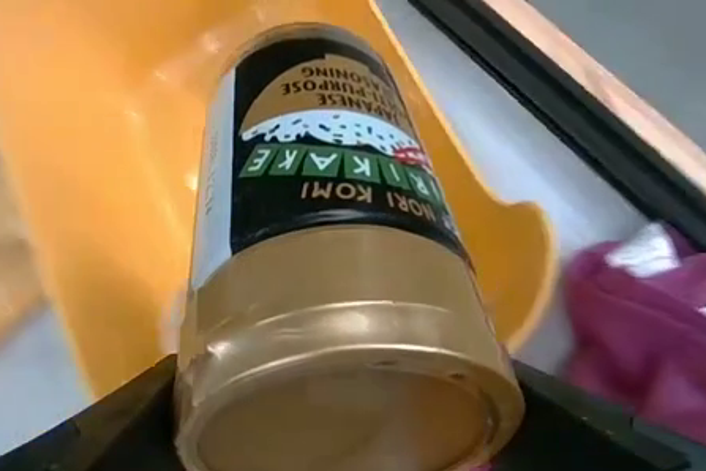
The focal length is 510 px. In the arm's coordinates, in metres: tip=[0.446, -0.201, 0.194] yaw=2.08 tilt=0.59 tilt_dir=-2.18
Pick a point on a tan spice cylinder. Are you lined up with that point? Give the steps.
Tan spice cylinder: at (327, 271)
Spot straight below the gripper: (338, 373)
Error right in the image ≈ 0.005 m (measured parallel to the ground, though from here the point appears left of the landing spot)
Error up in the image ≈ 0.015 m
Image right, in the arm's axes = (cos(yaw), sin(yaw)) = (cos(2.08), sin(2.08)) = (-0.487, 0.873)
Image up, in the arm's axes = (-sin(yaw), cos(yaw)) = (-0.873, -0.487)
Move = error right × image right + error up × image up = 0.005 × (-0.487, 0.873) + 0.015 × (-0.873, -0.487) = (-0.016, -0.003) m
Target = tip + move = (0.446, -0.201) + (-0.016, -0.003) = (0.430, -0.204) m
Distance to move = √((-0.016)² + (-0.003)²) = 0.016 m
Lined up (within 0.02 m)? 0.016 < 0.02, so yes
